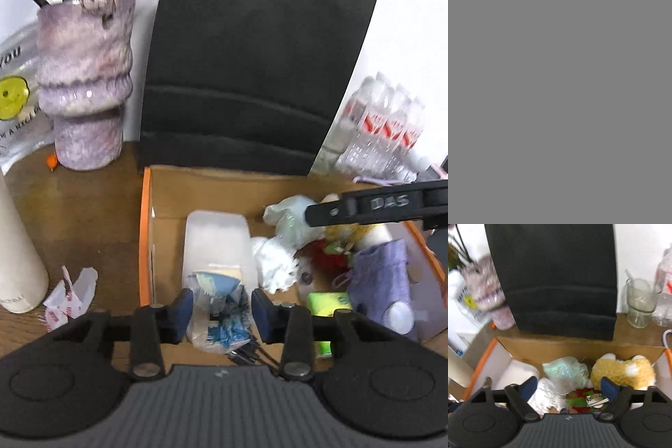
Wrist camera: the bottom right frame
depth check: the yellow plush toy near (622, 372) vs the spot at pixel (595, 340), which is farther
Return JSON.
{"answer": "spot at pixel (595, 340)"}
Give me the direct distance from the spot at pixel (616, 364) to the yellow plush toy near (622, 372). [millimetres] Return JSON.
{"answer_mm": 17}
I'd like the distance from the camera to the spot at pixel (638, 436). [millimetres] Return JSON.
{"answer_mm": 32}
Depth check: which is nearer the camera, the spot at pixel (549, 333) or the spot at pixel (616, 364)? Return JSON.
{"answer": "spot at pixel (616, 364)"}
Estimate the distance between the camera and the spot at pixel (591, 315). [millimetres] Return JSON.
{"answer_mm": 252}
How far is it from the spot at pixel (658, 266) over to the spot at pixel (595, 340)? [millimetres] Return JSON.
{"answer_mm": 249}
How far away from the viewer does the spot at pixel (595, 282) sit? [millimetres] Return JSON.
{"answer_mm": 197}
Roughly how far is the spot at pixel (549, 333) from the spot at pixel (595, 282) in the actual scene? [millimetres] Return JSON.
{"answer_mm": 178}
